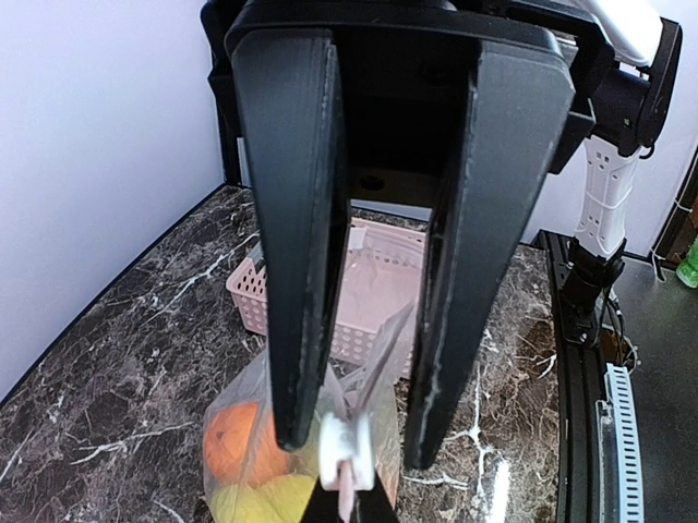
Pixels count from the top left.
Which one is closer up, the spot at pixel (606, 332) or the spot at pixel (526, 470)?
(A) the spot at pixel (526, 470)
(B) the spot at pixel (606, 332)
A
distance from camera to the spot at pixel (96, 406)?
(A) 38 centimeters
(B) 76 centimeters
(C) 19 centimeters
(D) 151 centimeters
A
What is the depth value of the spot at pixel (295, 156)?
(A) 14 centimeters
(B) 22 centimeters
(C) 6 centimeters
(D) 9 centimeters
C
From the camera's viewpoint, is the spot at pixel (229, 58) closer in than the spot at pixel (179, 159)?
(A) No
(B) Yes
B
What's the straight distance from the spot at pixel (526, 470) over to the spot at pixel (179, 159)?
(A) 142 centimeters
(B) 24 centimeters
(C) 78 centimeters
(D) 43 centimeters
C
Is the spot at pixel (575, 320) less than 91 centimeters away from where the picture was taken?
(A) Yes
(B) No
A
